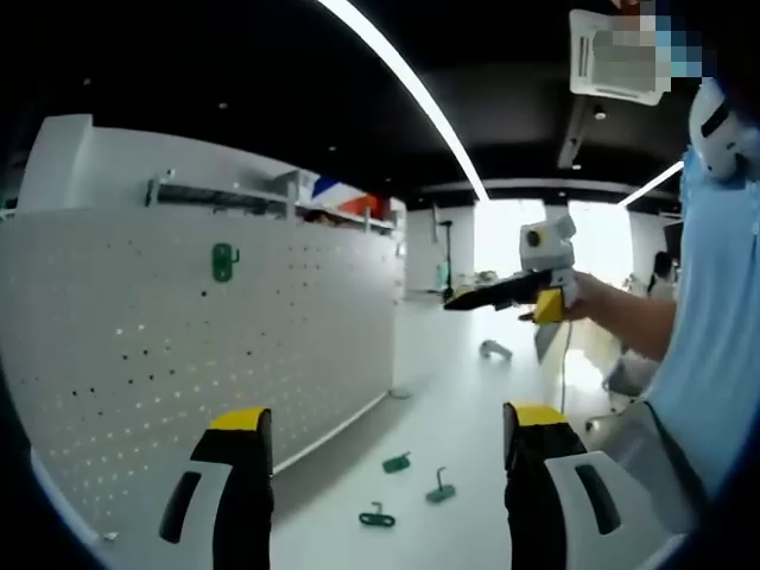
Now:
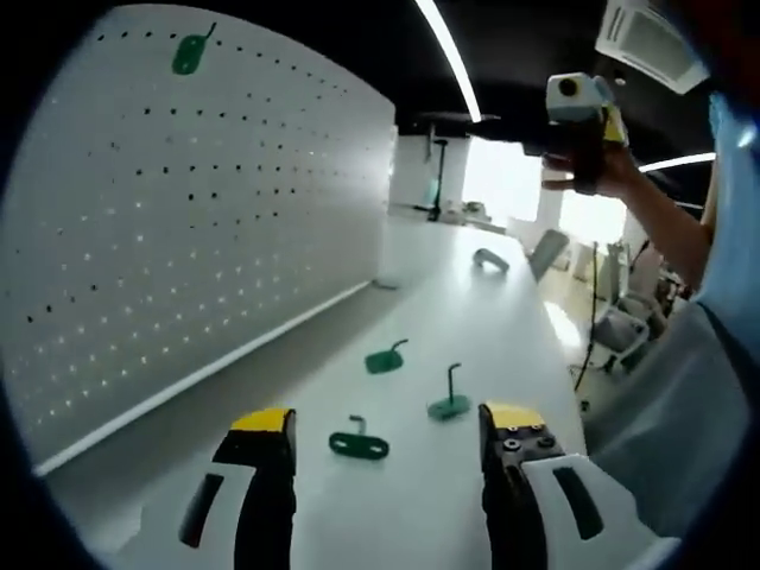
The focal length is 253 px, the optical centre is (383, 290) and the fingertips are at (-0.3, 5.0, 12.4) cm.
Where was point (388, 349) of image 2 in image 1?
[400, 456]
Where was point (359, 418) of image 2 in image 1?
[378, 503]
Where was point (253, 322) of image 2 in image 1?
[284, 446]
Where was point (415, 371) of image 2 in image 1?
[419, 469]
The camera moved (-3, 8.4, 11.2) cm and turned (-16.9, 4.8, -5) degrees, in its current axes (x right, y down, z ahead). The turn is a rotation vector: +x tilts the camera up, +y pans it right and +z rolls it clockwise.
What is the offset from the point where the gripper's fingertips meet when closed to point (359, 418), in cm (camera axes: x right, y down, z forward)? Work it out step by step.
Match in image 1: (378, 503)
Lens distortion: too large to triangulate
Depth ~ 19.8 cm
Right of the camera ~ -2.1 cm
Down from the camera ~ 11.1 cm
From the fingertips = (right, down, depth) - fingertips = (-2.1, 11.1, 19.8) - (-0.3, 5.0, 12.4) = (-1.8, 6.1, 7.4) cm
If I closed now, would that point be between the fingertips? no
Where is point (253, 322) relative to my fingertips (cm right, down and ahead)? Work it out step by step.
Match in image 1: (284, 446)
Lens distortion: too large to triangulate
Depth ~ 26.3 cm
Right of the camera ~ -15.0 cm
Down from the camera ~ 3.7 cm
From the fingertips = (right, down, depth) - fingertips = (-15.0, 3.7, 26.3) - (-0.3, 5.0, 12.4) = (-14.7, -1.3, 13.9) cm
If I closed now, would that point be between the fingertips? no
